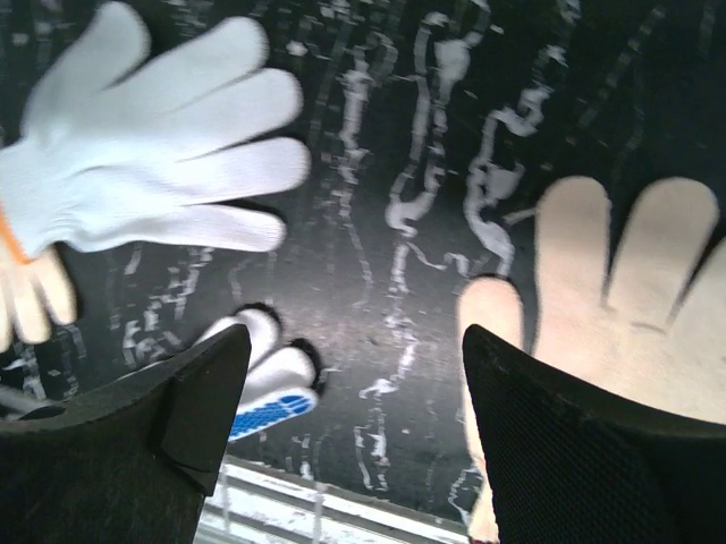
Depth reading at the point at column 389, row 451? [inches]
Somewhere near 10.5 inches.
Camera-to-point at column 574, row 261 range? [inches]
8.2 inches, roughly.
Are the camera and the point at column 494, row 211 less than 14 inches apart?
yes
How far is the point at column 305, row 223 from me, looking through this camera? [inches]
Maybe 9.8 inches.
